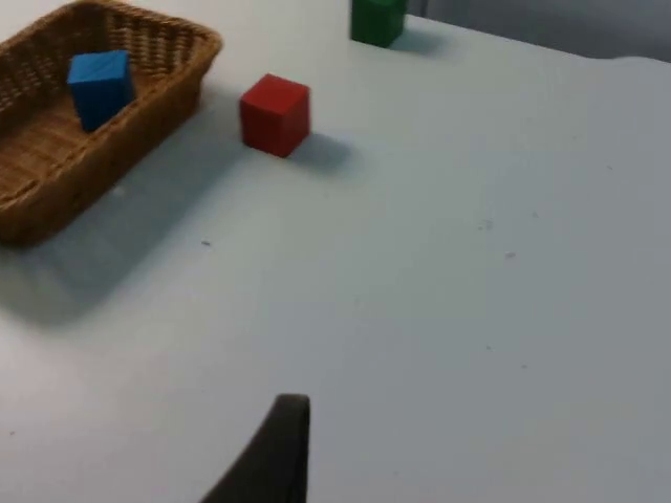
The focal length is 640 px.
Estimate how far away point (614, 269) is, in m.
0.506
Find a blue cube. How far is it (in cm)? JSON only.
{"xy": [100, 86], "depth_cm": 58.6}
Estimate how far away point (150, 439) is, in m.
0.416
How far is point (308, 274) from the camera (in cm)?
50.8
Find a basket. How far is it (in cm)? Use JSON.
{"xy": [157, 100], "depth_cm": 56.5}
